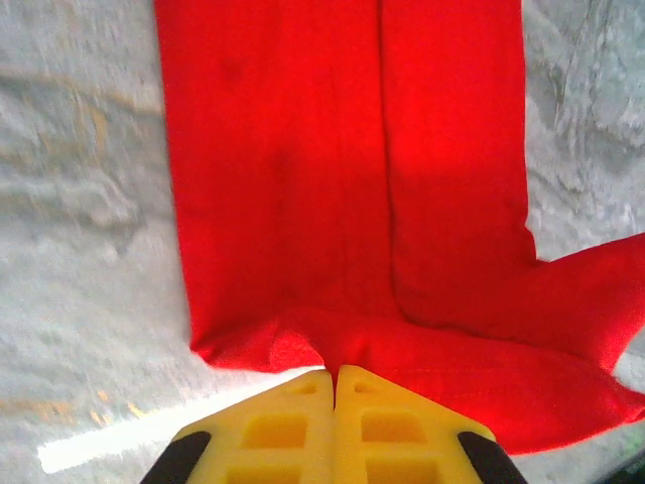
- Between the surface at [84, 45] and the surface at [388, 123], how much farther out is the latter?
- 0.07 m
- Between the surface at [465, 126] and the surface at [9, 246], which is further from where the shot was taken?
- the surface at [465, 126]
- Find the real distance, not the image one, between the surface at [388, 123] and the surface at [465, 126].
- 0.06 m
